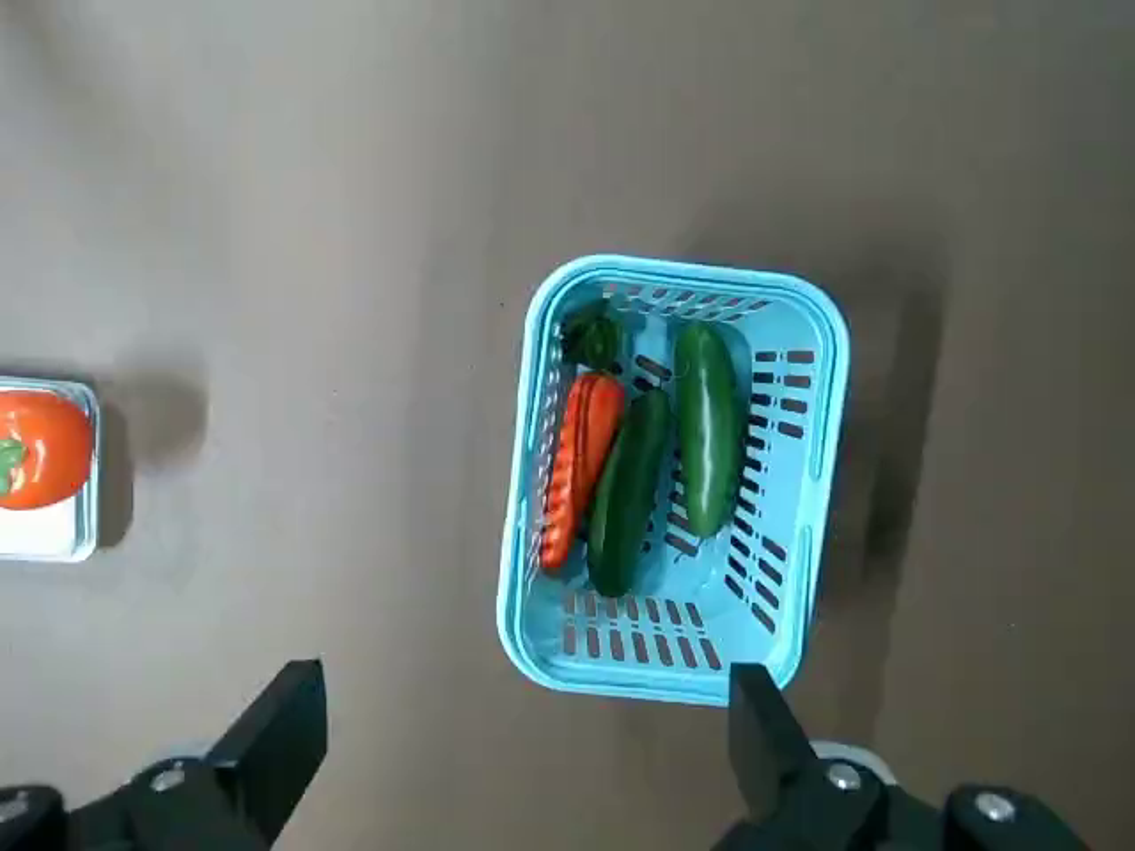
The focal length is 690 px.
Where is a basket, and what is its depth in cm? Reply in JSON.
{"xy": [685, 277], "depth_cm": 41.8}
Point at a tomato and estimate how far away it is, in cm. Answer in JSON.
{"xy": [38, 451], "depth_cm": 47.6}
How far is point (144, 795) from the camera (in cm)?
9.2
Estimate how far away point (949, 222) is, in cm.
56.1
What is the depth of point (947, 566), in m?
0.594
